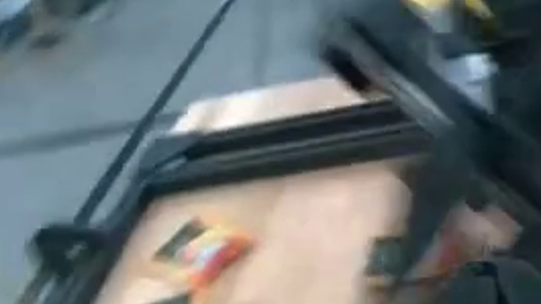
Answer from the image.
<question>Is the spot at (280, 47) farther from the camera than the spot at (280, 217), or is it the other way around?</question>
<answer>The spot at (280, 47).</answer>
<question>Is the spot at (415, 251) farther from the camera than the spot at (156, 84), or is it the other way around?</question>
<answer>The spot at (156, 84).</answer>
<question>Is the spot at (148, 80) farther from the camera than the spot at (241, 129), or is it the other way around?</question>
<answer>The spot at (148, 80).</answer>
